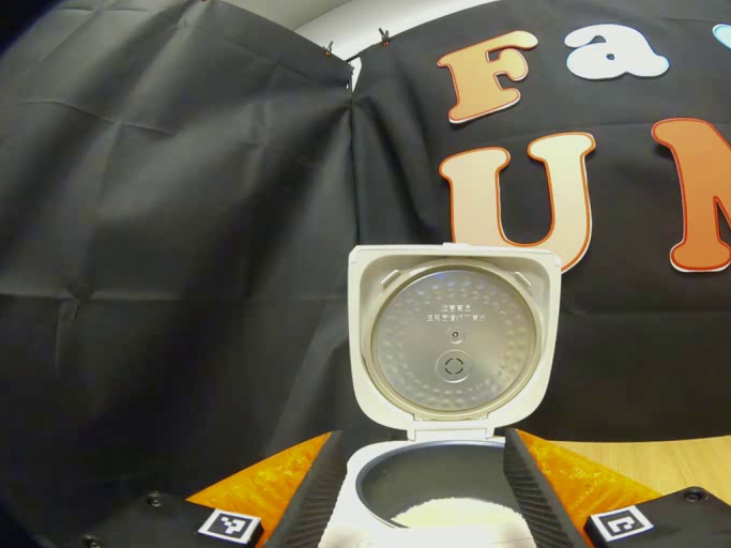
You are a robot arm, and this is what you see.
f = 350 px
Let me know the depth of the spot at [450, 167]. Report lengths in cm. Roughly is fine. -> 74 centimetres
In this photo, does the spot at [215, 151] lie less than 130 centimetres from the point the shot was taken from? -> yes
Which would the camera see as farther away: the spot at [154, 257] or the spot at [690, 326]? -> the spot at [154, 257]
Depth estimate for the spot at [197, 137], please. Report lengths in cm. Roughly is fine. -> 65 centimetres
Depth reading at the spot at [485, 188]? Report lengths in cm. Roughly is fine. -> 66 centimetres
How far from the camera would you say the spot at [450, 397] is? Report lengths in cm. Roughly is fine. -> 38 centimetres
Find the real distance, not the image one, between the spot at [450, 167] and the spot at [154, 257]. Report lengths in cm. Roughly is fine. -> 66 centimetres
